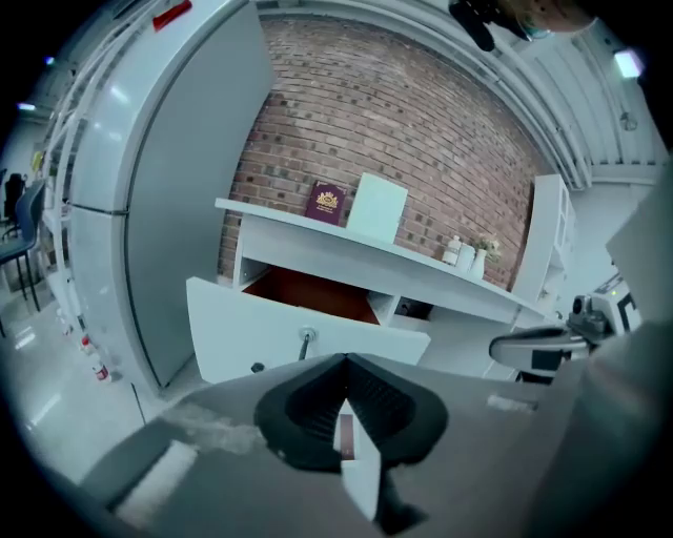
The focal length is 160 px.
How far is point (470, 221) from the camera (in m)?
0.819
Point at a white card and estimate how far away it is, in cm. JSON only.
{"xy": [378, 209], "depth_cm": 69.9}
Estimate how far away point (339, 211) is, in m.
0.703
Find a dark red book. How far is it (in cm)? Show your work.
Position in the image: (326, 203)
Edges: (309, 197), (342, 207)
Size in pixels = √((342 - 309)² + (207 - 197)²) = 34 px
Actual size ≈ 15.5 cm
Depth = focal length · actual size / size in pixels = 160 · 15.5 / 34 = 72.9 cm
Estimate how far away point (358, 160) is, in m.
0.690
